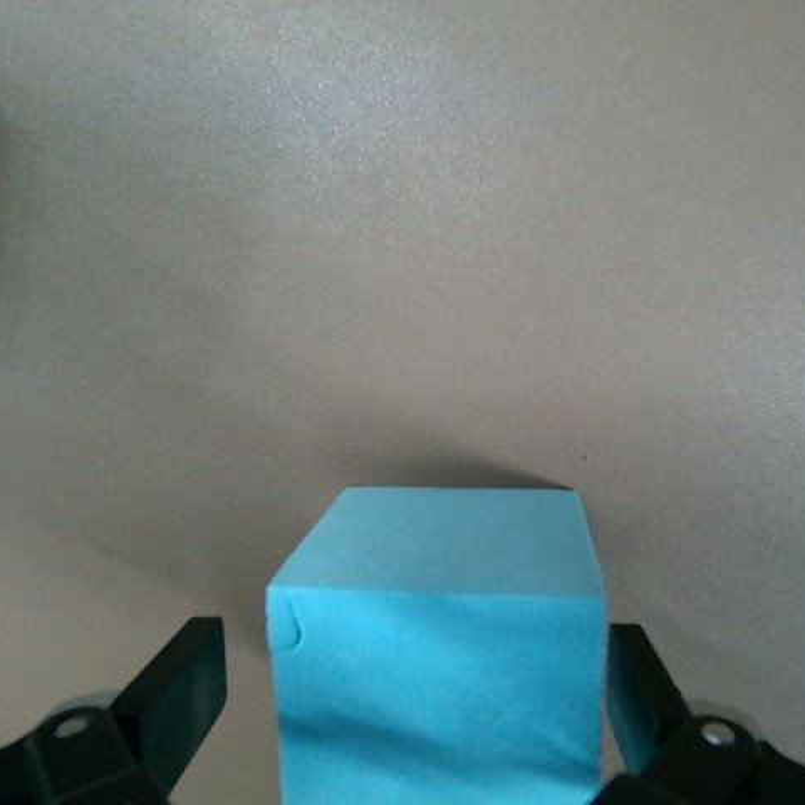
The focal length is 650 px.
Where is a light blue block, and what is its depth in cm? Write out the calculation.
Location: (436, 616)
Edge pixels: (270, 646), (604, 646)
Size in the image = 604 - 270 = 334 px
True size ≈ 6.1 cm
Distance = focal length · true size / size in the image = 650 · 6.1 / 334 = 11.9 cm
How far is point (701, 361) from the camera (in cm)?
16.2
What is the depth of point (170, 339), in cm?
17.4
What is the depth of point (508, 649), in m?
0.115
